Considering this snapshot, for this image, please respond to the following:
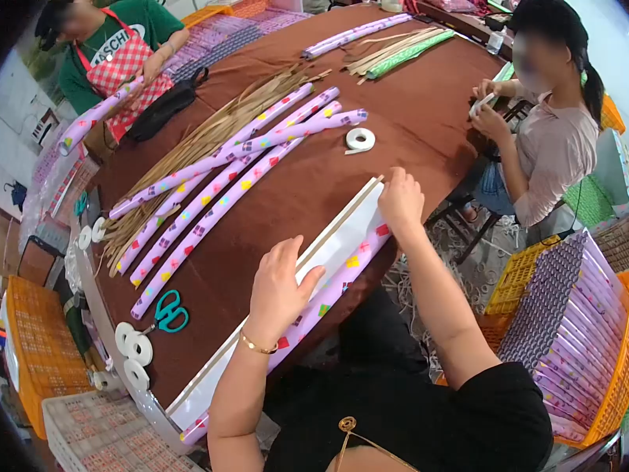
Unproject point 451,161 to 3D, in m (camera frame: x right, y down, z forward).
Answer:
(0.315, -0.174, 0.474)

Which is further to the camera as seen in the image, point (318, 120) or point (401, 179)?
point (318, 120)

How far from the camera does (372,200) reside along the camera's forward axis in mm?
450

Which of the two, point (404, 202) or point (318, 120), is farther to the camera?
point (318, 120)

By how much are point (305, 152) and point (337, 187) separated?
0.394 ft

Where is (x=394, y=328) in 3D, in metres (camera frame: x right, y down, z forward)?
(0.183, 0.216, 0.506)

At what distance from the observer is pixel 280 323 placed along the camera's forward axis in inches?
11.08

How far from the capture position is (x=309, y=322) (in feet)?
1.22

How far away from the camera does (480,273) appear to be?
43.32 inches

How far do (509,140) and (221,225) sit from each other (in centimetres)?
69.9

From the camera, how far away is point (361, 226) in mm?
439

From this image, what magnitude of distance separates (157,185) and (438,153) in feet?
2.15

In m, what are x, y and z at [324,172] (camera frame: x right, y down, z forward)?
(0.021, -0.133, 0.495)

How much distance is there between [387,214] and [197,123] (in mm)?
587

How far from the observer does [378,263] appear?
419mm

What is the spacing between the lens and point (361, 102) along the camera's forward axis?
0.56 metres

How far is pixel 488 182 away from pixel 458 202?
0.41 m

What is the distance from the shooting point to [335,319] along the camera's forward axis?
40.0cm

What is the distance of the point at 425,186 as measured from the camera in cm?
48.1

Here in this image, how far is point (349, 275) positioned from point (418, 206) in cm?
16.8
